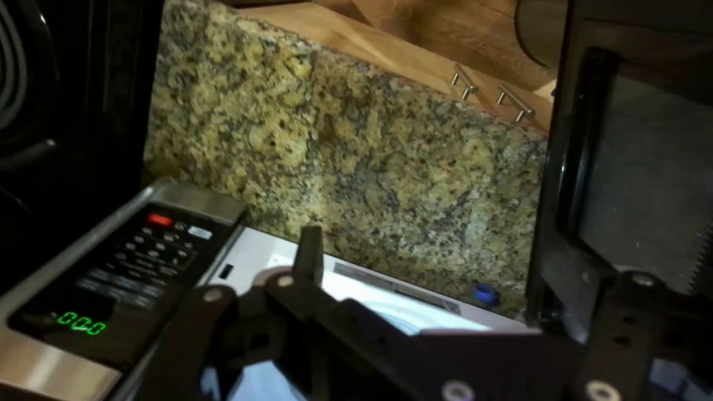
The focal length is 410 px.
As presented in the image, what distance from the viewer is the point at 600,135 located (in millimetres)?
349

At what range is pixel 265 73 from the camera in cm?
42.6

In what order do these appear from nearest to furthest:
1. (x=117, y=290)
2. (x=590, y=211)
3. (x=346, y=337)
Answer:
(x=346, y=337) < (x=117, y=290) < (x=590, y=211)

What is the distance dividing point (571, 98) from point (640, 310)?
1.016 feet

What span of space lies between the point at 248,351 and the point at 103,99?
16.50 inches

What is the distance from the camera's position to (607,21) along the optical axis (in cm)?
28.9

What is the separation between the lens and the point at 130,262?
35.5cm

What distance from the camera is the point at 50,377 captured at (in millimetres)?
262

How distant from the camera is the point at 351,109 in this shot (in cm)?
43.3

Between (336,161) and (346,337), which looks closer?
(346,337)

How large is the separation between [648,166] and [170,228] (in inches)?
16.20

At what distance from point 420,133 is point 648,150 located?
20.5 cm

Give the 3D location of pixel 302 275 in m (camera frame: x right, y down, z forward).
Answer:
(-0.017, 0.022, 0.119)

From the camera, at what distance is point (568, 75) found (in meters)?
0.360

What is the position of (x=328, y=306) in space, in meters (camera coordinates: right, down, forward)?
(-0.007, 0.025, 0.097)

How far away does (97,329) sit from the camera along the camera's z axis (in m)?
0.297

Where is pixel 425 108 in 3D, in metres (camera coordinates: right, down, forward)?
(0.069, -0.097, 0.425)

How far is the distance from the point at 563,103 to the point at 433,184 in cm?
15.1

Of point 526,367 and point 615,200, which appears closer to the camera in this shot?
point 526,367

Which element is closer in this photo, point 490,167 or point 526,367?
point 526,367

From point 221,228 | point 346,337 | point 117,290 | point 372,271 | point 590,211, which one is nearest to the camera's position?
point 346,337

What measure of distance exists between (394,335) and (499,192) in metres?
0.401

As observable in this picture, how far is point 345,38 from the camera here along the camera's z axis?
28.98 inches
